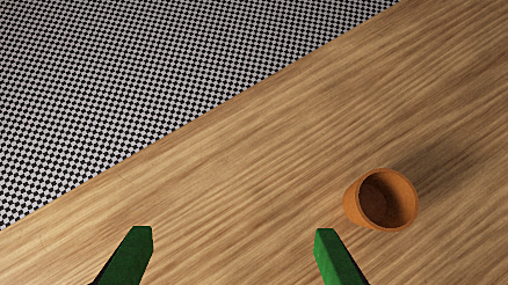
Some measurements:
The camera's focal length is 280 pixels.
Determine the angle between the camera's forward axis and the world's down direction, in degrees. 18
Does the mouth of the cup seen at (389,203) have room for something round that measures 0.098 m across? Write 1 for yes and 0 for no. 0
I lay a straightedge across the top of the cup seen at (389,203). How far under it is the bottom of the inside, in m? 0.038
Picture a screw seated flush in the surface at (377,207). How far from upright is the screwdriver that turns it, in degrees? 0
